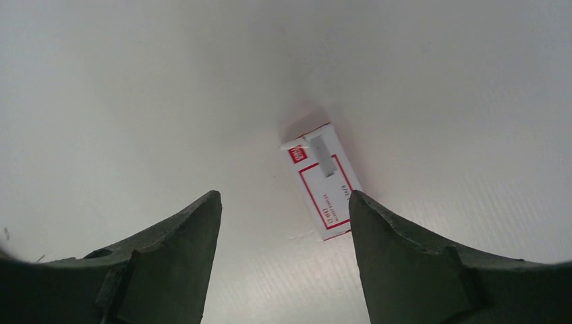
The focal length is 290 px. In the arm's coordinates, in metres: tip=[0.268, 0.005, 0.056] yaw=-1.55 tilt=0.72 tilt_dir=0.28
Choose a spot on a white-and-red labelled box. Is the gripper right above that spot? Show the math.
White-and-red labelled box: pixel (326, 179)
Spot straight below the gripper: (300, 174)
Gap right in the image ≈ 0.018 m
Gap up in the image ≈ -0.002 m
Image right, in the arm's axes = (cos(yaw), sin(yaw)) = (cos(-1.55), sin(-1.55)) = (0.021, -1.000)
Image up, in the arm's axes = (-sin(yaw), cos(yaw)) = (1.000, 0.021)
Move = gap right × image right + gap up × image up = 0.018 × (0.021, -1.000) + (-0.002) × (1.000, 0.021) = (-0.002, -0.018) m
Goal = tip + move = (0.268, 0.005) + (-0.002, -0.018) = (0.266, -0.013) m
Length of the move = √((-0.002)² + (-0.018)²) = 0.018 m
Lined up (within 0.02 m)? 0.018 < 0.02, so yes
